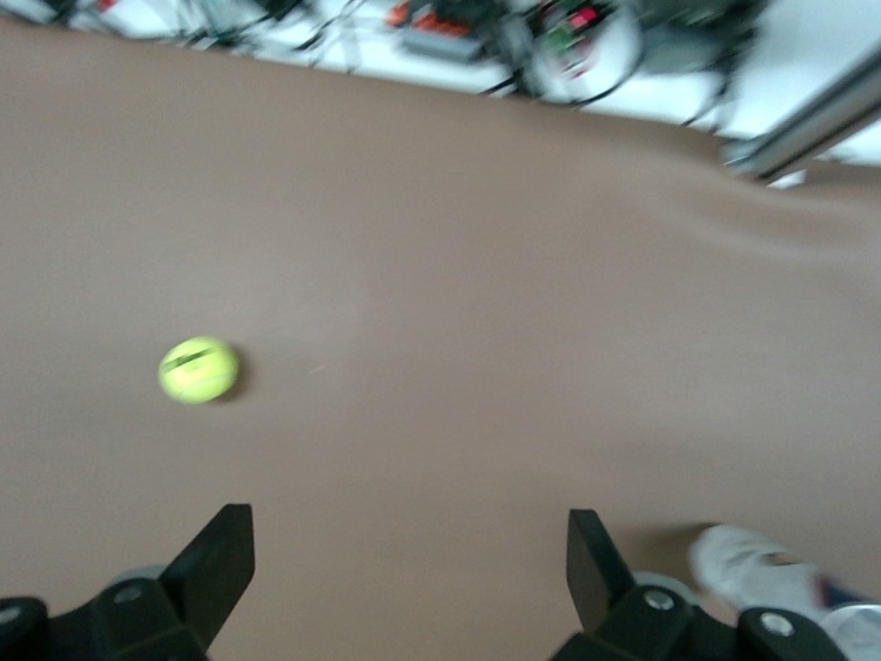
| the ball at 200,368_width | 8.1 cm |
